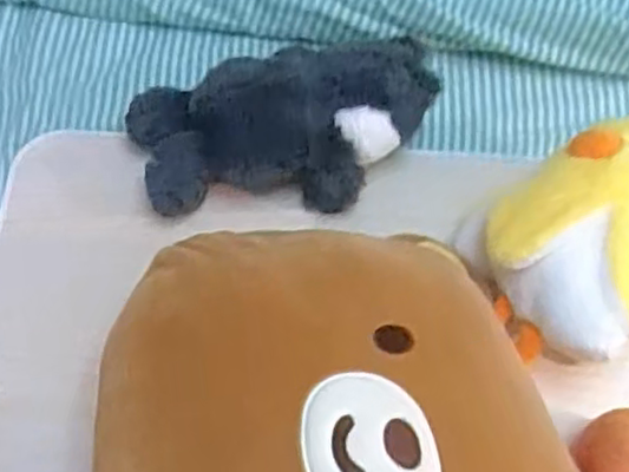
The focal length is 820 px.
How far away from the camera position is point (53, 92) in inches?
31.81

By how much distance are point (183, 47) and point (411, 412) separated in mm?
535

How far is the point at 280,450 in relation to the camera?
1.496ft

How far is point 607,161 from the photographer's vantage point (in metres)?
0.662

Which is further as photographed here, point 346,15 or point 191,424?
point 346,15

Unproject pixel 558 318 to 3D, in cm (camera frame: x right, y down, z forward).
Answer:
(18.8, 6.3, 63.2)

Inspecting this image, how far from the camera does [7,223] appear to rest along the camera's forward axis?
29.88 inches

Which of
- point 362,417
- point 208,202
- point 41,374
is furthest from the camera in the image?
point 208,202

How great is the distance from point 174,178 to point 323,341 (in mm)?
286

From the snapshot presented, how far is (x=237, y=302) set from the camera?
0.521 m

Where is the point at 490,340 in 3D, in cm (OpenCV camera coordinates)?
(10.9, 6.5, 50.8)

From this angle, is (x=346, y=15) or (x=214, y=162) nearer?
(x=214, y=162)

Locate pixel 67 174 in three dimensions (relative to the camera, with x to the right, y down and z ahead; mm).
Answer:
(-234, -59, 769)

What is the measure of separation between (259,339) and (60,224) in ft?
1.114

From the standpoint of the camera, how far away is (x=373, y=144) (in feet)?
2.366

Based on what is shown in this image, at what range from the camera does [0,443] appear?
2.173 ft

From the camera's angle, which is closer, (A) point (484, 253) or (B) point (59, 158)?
(A) point (484, 253)

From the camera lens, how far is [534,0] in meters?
0.812

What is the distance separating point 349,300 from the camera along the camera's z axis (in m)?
0.518

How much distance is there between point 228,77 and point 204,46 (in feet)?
0.560

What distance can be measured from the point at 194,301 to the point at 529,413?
0.716 ft

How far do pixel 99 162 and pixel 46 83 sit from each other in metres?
0.112

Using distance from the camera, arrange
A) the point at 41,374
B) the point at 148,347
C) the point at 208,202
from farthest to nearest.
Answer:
the point at 208,202 → the point at 41,374 → the point at 148,347
